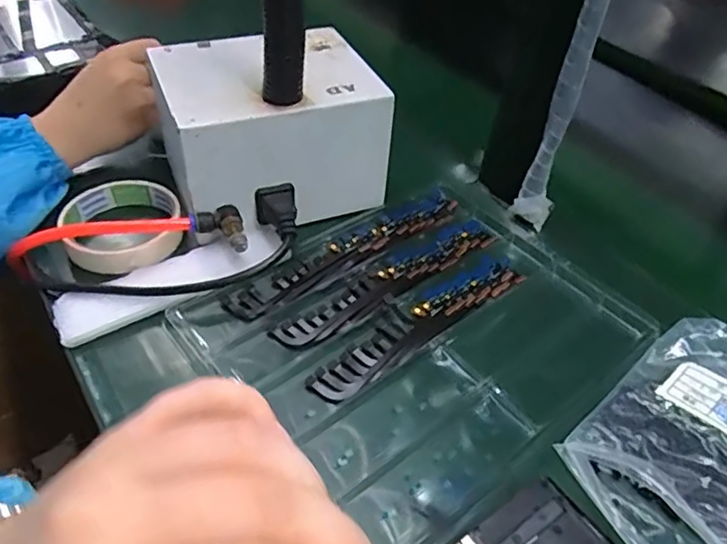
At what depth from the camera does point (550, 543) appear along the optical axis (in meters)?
0.28

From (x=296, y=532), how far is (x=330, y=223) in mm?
352

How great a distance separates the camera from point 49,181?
467 mm

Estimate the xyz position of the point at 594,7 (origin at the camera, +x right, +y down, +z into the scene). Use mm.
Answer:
(148, -170, 379)

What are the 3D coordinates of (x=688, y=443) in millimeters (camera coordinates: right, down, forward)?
(187, 99, 341)

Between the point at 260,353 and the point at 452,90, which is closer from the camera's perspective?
the point at 260,353

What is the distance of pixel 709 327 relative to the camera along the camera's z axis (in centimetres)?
39.2

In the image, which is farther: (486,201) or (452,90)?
(452,90)

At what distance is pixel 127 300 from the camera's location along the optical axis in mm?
391

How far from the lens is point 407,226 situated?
47.9cm

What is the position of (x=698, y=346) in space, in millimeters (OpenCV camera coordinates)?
(220, 49, 387)

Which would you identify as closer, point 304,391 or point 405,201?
point 304,391

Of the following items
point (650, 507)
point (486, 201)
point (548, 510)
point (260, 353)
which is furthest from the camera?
point (486, 201)

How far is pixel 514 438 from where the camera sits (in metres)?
0.34

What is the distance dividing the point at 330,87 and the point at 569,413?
0.27 m

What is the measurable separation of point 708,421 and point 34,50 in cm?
68.9

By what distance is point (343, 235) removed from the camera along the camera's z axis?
0.46 m

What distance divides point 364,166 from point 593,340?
0.21 meters

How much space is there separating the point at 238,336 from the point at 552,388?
205mm

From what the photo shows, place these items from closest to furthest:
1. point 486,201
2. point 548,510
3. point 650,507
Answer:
point 548,510, point 650,507, point 486,201

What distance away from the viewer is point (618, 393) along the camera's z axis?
368mm

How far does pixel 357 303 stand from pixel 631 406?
18.5 cm

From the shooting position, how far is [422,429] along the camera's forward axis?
34.7 centimetres
